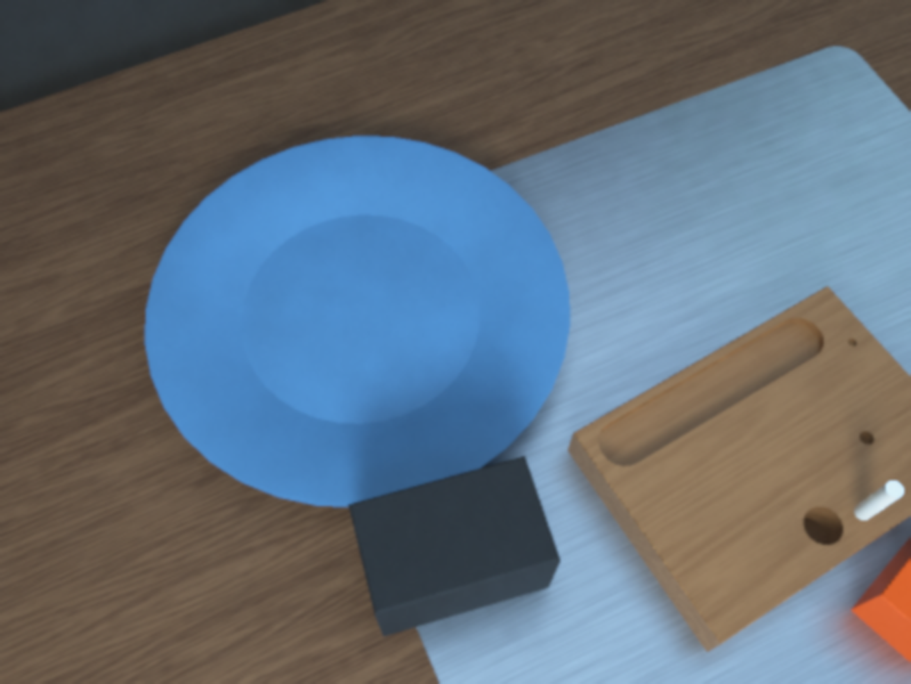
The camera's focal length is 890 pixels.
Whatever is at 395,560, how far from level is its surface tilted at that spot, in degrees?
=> 0
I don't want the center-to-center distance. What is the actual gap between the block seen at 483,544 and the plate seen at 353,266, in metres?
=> 0.008
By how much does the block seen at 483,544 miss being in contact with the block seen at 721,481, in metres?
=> 0.039
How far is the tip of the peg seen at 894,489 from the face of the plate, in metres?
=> 0.039
